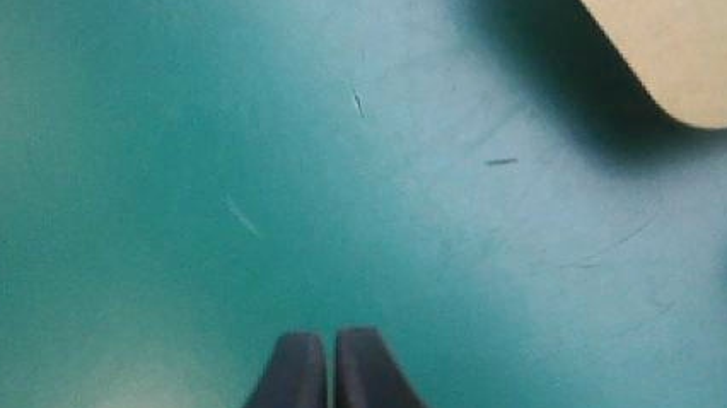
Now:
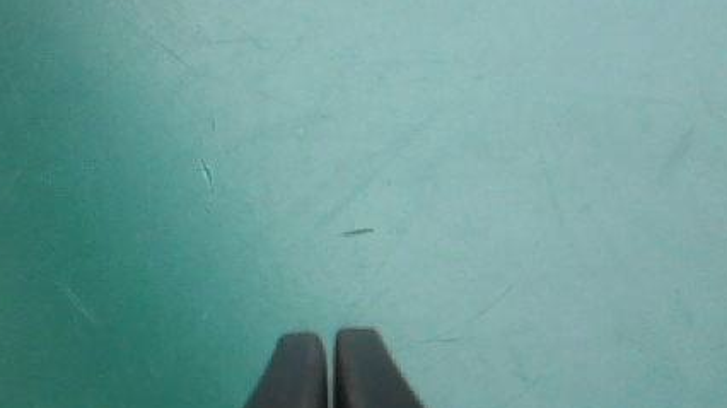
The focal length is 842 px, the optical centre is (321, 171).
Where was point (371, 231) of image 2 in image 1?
[514, 161]
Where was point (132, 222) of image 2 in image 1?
[287, 146]
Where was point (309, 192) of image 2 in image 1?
[455, 122]
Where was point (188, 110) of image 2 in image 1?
[338, 38]
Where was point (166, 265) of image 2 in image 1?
[320, 187]
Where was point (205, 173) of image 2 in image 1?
[355, 100]
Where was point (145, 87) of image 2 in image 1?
[297, 15]
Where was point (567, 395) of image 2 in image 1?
[699, 323]
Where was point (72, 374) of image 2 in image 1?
[238, 281]
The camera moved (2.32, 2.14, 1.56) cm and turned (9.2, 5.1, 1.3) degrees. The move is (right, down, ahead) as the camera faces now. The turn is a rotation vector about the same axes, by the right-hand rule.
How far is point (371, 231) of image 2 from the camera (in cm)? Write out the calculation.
In image 1: (514, 161)
Lens distortion: small
With the camera's turn undone = (514, 161) rotated by (-9.2, -5.1, -1.3) degrees = (439, 293)
Parallax in x = 439 − 371 = 68 px
Pixels from centre = 439 − 321 = 118 px
Depth = (focal length × move right − pixels from centre × move ahead) / parallax = (842 × 2.32 − 118 × 1.56) / 68 = (1953.44 − 184.08) / 68 = 1769.36 / 68 = 26.0 cm
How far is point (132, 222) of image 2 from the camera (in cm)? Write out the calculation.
In image 1: (287, 146)
Lens distortion: small
With the camera's turn undone = (287, 146) rotated by (-9.2, -5.1, -1.3) degrees = (212, 284)
Parallax in x = 212 − 132 = 80 px
Pixels from centre = 212 − 321 = -109 px
Depth = (focal length × move right − pixels from centre × move ahead) / parallax = (842 × 2.32 − (-109) × 1.56) / 80 = (1953.44 − (-170.04)) / 80 = 2123.48 / 80 = 26.5 cm
